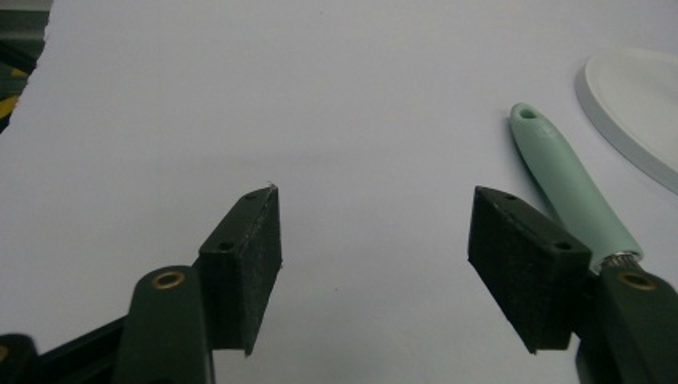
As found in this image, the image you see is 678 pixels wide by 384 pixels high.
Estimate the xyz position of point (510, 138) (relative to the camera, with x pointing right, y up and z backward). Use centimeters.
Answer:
(11.6, 3.6, -23.3)

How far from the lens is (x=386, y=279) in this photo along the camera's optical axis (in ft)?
0.512

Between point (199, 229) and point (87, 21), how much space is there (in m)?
0.199

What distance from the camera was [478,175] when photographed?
0.677ft

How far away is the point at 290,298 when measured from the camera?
5.68 inches

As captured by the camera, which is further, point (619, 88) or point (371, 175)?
point (619, 88)

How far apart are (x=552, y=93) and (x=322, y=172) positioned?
0.213 metres

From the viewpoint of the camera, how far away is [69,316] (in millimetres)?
128

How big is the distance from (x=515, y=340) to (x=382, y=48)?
8.90 inches

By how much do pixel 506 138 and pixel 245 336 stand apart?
0.714 feet

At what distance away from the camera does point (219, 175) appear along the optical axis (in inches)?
7.00

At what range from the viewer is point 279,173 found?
0.604ft

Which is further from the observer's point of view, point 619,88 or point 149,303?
point 619,88

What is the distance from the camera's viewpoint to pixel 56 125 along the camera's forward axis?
182 millimetres

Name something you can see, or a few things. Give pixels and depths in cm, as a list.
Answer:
- whisk [573,188]: 17.9 cm

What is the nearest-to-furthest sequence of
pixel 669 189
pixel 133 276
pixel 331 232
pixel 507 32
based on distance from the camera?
pixel 133 276 < pixel 331 232 < pixel 669 189 < pixel 507 32

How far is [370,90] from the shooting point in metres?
0.242

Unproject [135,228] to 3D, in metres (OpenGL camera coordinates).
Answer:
(-0.091, -0.016, -0.153)
